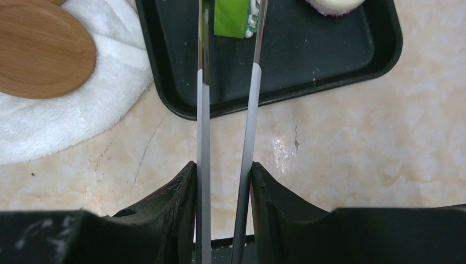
- With respect to the white towel located at (44, 125), does the brown disc located at (47, 47) appear down or up in the frame?
= up
- Should the gripper move right or left so that it ends up farther from the brown disc located at (47, 47)?
= right
- Is the claw currently positioned right of the white towel located at (44, 125)?
= Yes.
